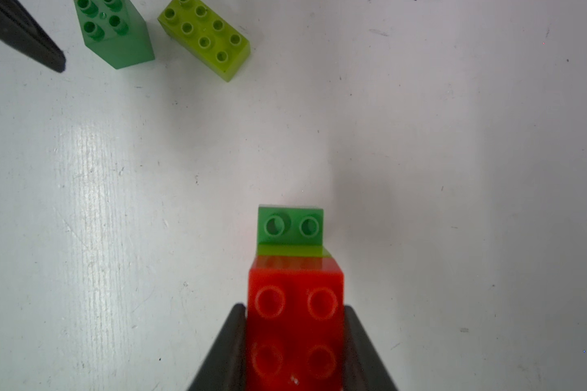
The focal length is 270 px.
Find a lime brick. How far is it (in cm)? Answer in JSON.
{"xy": [193, 24], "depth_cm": 20.6}
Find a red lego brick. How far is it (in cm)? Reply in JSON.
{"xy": [296, 286], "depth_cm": 8.9}
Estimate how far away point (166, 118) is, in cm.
21.9
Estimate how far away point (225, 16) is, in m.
0.229
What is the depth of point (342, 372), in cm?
8.4
